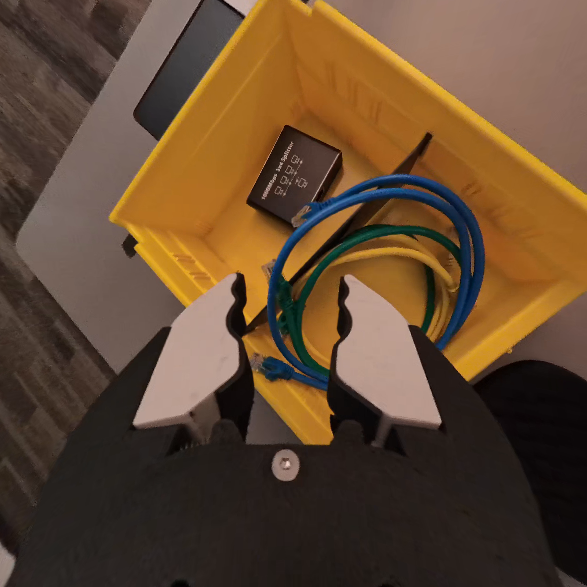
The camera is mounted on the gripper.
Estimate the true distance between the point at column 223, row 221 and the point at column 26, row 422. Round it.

about 207 cm

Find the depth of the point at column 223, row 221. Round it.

about 29 cm

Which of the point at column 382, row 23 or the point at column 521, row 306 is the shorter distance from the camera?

the point at column 521, row 306

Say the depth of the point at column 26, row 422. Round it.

about 145 cm

